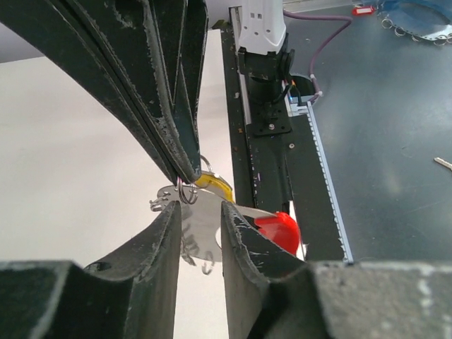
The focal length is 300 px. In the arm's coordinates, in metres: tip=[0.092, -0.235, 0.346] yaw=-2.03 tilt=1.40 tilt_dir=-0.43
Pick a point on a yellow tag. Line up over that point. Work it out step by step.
Yellow tag: pixel (211, 181)
Spot straight below the gripper: (200, 207)
Error right in the image ≈ 0.006 m
Error up in the image ≈ 0.013 m
Image right, in the arm's axes = (cos(yaw), sin(yaw)) = (cos(-2.03), sin(-2.03)) = (-0.443, -0.896)
Image up, in the arm's axes = (-sin(yaw), cos(yaw)) = (0.896, -0.443)
Move = error right × image right + error up × image up = 0.006 × (-0.443, -0.896) + 0.013 × (0.896, -0.443) = (0.009, -0.011) m
Target = tip + move = (0.092, -0.235) + (0.009, -0.011) = (0.101, -0.246) m
Distance to move = √(0.009² + (-0.011)²) = 0.014 m
Lined up already (within 0.02 m)? 0.014 < 0.02, so yes
